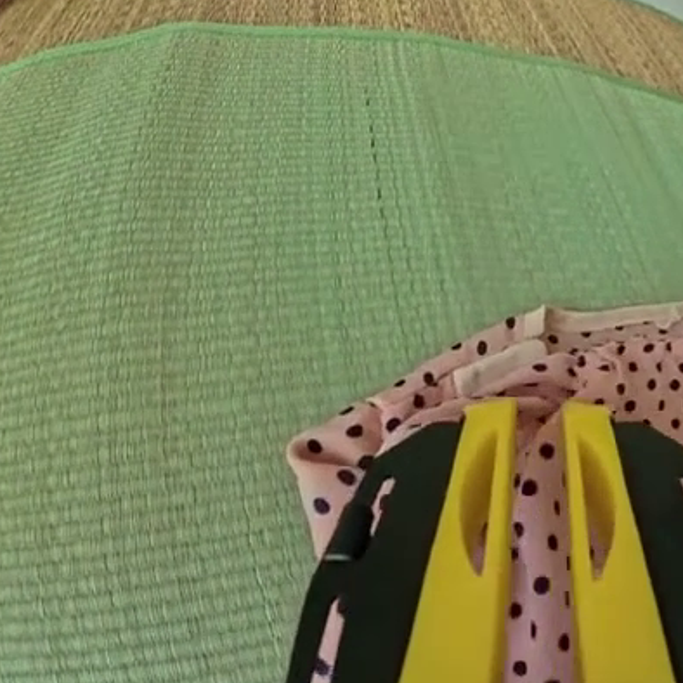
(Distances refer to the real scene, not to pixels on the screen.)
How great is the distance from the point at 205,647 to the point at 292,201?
0.752 ft

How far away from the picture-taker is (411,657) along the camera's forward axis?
6.3cm

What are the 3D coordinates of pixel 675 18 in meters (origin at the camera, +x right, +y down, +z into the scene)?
(0.442, -0.535, 0.551)

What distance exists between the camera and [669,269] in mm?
291

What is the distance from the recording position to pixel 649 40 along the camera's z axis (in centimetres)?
48.2

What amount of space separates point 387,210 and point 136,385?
0.543 feet

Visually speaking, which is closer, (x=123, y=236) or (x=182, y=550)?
(x=182, y=550)

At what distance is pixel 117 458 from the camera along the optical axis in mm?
216

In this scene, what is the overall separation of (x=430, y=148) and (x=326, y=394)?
18.6cm

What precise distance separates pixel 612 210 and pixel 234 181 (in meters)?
0.255

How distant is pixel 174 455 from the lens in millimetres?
219

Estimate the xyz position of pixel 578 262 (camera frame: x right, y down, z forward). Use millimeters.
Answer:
(145, -54, 284)

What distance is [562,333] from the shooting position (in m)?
0.253

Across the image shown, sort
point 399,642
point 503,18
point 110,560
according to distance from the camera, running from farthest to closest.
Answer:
point 503,18, point 110,560, point 399,642

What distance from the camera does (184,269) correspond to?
264 millimetres

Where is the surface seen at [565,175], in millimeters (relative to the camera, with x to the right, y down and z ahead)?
(153, -127, 324)

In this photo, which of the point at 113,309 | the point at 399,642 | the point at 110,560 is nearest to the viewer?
the point at 399,642

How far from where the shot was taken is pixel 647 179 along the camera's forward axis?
1.101 feet

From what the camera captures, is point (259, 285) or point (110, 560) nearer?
point (110, 560)

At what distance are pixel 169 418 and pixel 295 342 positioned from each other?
7.0cm

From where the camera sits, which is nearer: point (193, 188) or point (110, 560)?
point (110, 560)

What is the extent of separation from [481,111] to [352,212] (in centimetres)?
14.8

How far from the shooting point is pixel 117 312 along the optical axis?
0.249 m
